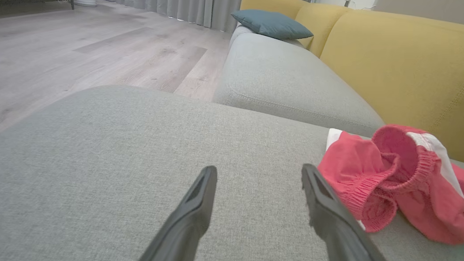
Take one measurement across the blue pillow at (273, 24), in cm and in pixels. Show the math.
True span ≈ 65.8 cm
Endpoints: (232, 13), (312, 35)
Apparent span = √((312 - 232)² + (35 - 13)²) = 83 px
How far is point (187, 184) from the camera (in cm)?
22.4
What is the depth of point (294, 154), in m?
0.318
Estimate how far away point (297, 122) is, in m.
0.454
